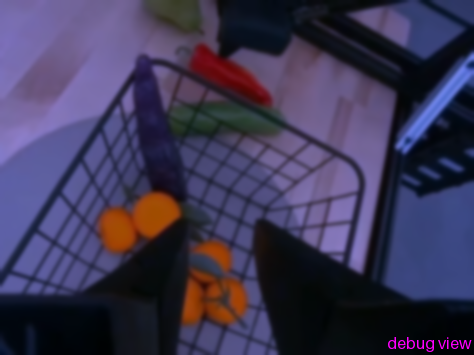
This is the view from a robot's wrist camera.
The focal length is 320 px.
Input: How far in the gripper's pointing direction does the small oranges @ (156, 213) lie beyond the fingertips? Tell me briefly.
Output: Approximately 17.9 centimeters.
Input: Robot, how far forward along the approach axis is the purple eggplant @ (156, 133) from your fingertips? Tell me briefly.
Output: Looks like 19.8 centimeters.
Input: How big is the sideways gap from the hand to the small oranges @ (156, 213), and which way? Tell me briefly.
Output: From here, 4.6 centimeters left.
